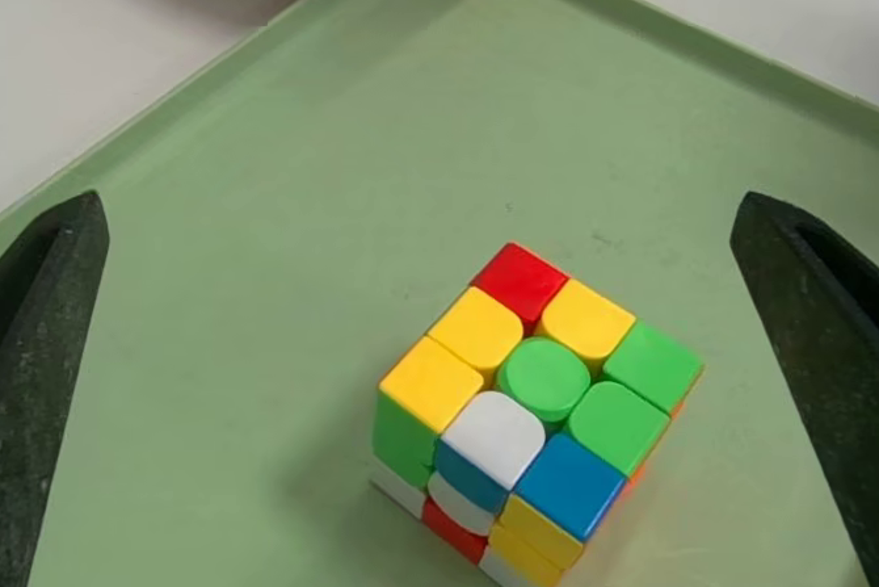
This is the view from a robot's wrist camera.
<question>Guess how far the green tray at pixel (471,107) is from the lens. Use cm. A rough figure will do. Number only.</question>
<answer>32</answer>
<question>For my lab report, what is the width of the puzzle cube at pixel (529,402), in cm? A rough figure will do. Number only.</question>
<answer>5</answer>
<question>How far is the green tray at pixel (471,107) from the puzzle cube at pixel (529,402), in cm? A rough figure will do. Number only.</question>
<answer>16</answer>
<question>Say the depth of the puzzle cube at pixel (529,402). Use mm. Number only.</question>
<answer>187</answer>
